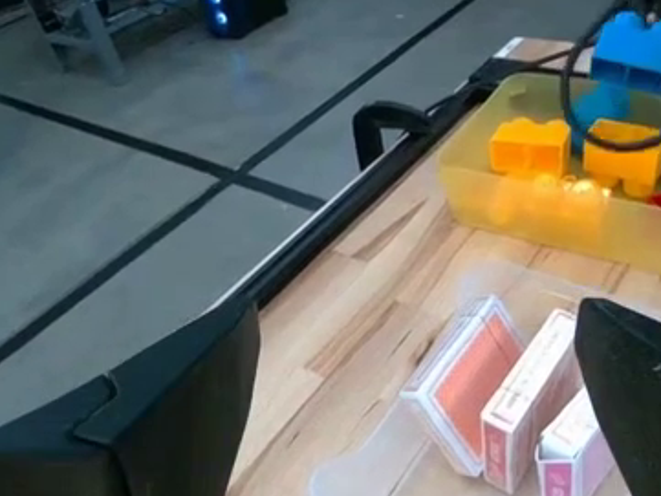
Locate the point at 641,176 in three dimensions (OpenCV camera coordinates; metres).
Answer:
(0.272, -0.062, 0.497)

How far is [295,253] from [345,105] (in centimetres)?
226.0

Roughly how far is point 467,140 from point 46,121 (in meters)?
3.197

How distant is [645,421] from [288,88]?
3013 mm

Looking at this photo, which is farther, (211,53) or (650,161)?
(211,53)

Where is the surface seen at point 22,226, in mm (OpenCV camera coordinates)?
(-1226, -90, 2441)

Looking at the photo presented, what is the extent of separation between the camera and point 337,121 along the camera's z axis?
259.1 cm

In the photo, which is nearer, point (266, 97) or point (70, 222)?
point (70, 222)

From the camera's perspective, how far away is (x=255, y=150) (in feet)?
8.299

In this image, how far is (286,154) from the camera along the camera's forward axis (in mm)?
2465

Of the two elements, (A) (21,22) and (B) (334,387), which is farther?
(A) (21,22)

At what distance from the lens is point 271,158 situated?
2.459 m

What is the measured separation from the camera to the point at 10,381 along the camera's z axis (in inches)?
70.09

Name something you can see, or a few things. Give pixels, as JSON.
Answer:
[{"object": "brick", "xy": [643, 46]}, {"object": "yellow see-through bin", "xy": [606, 233]}]

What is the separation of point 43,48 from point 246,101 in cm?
214.7

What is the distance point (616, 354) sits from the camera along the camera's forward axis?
8.9cm

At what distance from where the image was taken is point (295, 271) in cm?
54.2

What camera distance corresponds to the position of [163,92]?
3225 mm
